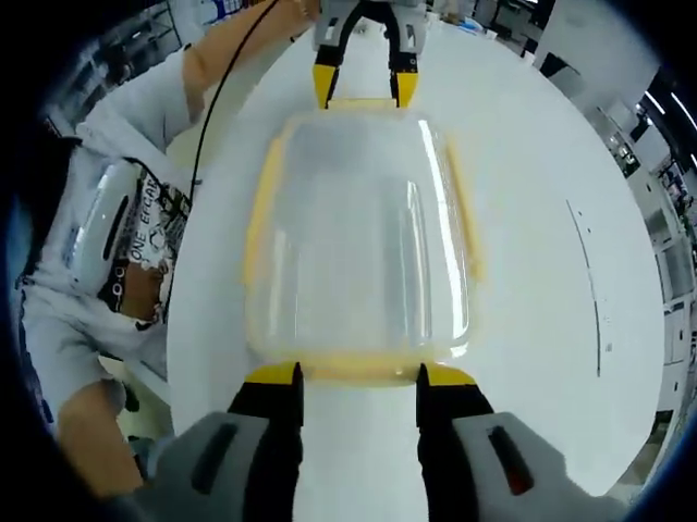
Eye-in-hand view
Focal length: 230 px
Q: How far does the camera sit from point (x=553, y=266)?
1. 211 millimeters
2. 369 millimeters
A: 1.
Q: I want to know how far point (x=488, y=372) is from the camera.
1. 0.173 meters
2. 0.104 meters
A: 1.
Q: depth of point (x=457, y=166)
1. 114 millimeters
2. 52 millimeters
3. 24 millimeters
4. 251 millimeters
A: 4.
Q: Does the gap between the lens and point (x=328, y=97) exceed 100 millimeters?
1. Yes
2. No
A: 1.
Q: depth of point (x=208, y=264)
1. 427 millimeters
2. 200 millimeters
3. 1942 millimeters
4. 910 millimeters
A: 2.
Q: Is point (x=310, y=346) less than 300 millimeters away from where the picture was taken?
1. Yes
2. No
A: 1.
